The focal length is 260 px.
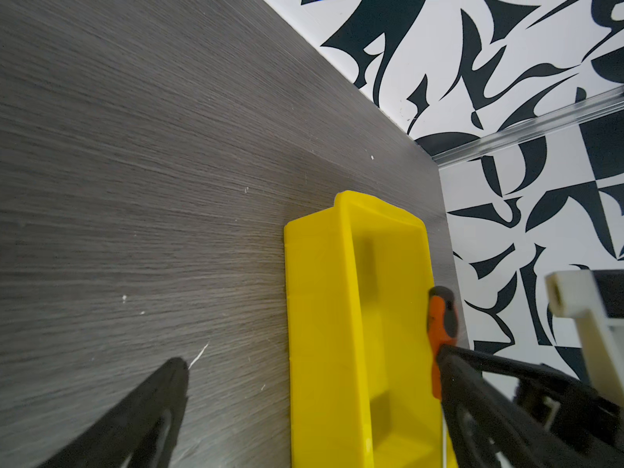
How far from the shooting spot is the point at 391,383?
0.310 m

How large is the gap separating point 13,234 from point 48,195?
22 mm

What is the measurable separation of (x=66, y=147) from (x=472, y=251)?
2.606 feet

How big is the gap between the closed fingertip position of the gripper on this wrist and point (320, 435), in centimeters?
12.7

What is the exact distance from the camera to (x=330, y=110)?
361 mm

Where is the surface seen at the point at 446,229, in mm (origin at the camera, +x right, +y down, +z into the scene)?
(360, -12, 711)

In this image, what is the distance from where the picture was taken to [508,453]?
0.218ft

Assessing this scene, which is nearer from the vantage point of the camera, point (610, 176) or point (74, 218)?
point (74, 218)

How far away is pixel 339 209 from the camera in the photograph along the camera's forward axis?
0.199 meters

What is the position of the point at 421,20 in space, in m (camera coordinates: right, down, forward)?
(0.157, -0.289, 0.374)

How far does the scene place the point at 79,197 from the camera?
0.444 feet

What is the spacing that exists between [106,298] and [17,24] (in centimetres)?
13.9

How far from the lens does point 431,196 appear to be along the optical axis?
2.156 feet

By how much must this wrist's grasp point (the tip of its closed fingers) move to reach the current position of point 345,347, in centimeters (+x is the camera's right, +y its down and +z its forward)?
(2.6, 2.4, 8.6)

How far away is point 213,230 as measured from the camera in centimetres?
19.0

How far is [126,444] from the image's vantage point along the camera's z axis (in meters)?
0.065

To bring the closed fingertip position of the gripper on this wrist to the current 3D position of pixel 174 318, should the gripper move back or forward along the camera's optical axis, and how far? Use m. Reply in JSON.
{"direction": "forward", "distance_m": 0.065}

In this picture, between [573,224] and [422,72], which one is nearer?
[422,72]

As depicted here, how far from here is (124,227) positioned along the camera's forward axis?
14.9 cm

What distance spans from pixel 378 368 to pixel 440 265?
0.376 metres

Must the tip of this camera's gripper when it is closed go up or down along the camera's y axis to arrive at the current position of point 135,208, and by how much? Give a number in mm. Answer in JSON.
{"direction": "up", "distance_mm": 63}

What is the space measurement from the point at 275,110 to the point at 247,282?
169 mm

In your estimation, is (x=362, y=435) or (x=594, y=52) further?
(x=594, y=52)

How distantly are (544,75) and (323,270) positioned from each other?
23.69 inches

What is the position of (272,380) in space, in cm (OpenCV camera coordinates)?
(-3.2, 10.7, 20.8)

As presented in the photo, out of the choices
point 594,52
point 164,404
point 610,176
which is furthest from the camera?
point 610,176

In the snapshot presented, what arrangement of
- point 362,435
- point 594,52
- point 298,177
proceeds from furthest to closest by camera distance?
1. point 594,52
2. point 298,177
3. point 362,435
